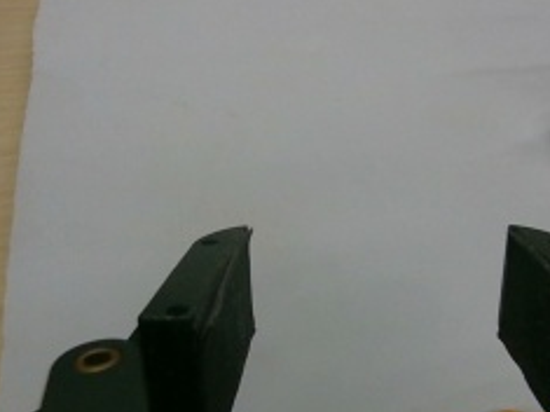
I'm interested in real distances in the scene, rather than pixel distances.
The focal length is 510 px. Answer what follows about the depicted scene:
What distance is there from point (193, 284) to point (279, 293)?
0.389ft

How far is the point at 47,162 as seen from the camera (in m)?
0.243

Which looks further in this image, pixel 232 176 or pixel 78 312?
pixel 232 176

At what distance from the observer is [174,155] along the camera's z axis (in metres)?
0.247

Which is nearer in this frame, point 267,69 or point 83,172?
point 83,172

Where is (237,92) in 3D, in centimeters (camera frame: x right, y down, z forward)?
(-2.0, -6.2, 28.6)

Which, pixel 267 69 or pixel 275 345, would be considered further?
pixel 267 69

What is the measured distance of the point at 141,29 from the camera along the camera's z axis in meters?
0.331

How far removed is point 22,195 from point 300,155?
12.3 cm

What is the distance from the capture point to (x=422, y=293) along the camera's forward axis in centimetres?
19.3

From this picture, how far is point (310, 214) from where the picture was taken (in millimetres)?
222

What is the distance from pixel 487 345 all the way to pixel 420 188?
83 mm

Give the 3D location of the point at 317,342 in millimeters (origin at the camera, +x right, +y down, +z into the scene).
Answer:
(15, 49, 179)

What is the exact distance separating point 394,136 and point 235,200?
93mm

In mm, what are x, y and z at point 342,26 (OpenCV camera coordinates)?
(46, -120, 343)

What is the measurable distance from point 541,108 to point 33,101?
0.912 ft

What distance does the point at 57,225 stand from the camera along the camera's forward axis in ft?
0.709

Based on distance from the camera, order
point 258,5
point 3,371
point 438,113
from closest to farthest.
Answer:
point 3,371
point 438,113
point 258,5

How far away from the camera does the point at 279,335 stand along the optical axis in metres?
0.181

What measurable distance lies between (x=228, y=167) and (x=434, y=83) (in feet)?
0.462

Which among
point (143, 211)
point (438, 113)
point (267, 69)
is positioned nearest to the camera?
point (143, 211)

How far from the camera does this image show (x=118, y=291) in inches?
7.64

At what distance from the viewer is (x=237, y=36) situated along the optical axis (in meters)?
0.329
